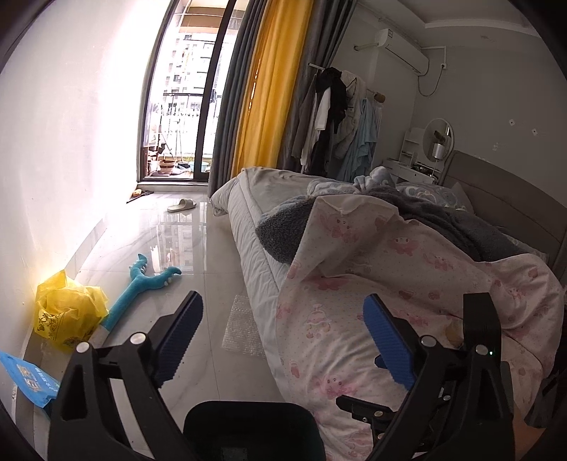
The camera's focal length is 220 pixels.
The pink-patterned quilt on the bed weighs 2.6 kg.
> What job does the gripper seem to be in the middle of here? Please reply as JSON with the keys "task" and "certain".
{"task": "possibly tidying the bedroom or handling the bedding", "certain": false}
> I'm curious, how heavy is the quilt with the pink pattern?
The pink-patterned quilt weighs 2.6 kg.
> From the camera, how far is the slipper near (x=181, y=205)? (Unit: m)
1.58
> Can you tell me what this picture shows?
It shows a bedroom seen from behind a black gripper, with an unmade bed under a pink-patterned quilt, clothes hanging near yellow and grey curtains, and a few things lying on a shiny tiled floor.
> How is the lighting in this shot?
Daylight from the far doorway, dimmer near the bed
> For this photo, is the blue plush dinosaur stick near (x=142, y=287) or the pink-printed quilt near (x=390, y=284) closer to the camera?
pink-printed quilt
